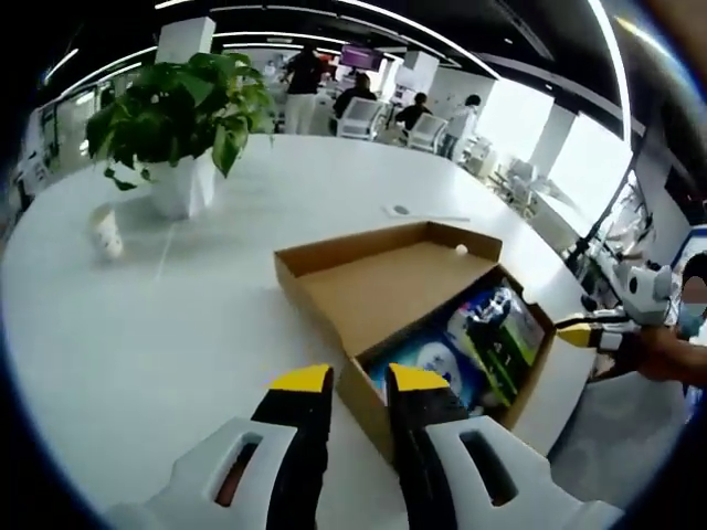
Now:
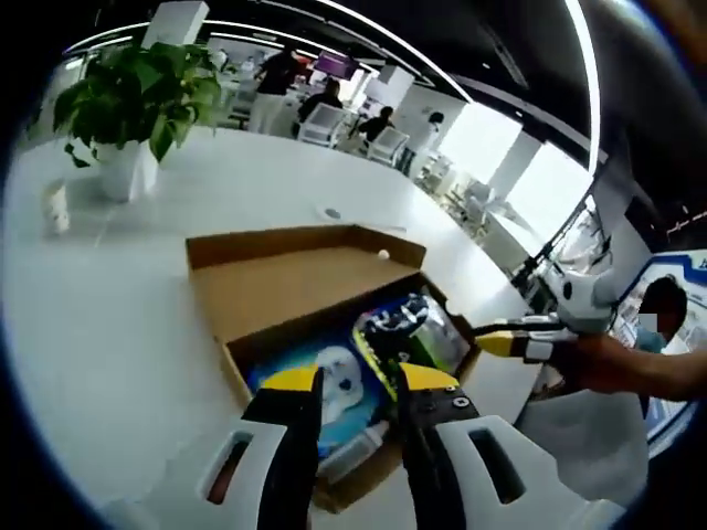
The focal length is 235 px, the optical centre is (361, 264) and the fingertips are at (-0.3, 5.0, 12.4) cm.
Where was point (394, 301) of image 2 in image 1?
[482, 295]
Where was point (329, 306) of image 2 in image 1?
[437, 306]
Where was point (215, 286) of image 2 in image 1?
[324, 295]
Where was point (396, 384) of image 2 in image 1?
[493, 372]
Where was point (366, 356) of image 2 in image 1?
[469, 349]
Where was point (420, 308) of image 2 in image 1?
[504, 300]
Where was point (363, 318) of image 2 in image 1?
[460, 313]
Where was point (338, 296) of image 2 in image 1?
[441, 295]
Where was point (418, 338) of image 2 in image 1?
[506, 328]
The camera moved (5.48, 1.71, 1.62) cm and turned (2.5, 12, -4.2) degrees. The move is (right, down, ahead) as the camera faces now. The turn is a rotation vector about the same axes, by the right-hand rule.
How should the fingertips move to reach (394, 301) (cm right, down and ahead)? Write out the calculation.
Same point in image 1: (482, 295)
Lens distortion: too large to triangulate
Depth ~ 28.3 cm
Right of the camera ~ 4.1 cm
Down from the camera ~ 4.6 cm
Offset = (right, down, depth) - fingertips = (4.1, 4.6, 28.3) - (-0.3, 5.0, 12.4) = (4.4, -0.4, 15.9) cm
Would closing now pinch that exact spot? no
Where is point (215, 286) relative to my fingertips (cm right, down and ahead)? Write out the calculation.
Same point in image 1: (324, 295)
Lens distortion: too large to triangulate
Depth ~ 21.9 cm
Right of the camera ~ -15.8 cm
Down from the camera ~ 2.4 cm
Offset = (right, down, depth) - fingertips = (-15.8, 2.4, 21.9) - (-0.3, 5.0, 12.4) = (-15.5, -2.6, 9.5) cm
Would closing now pinch that exact spot? no
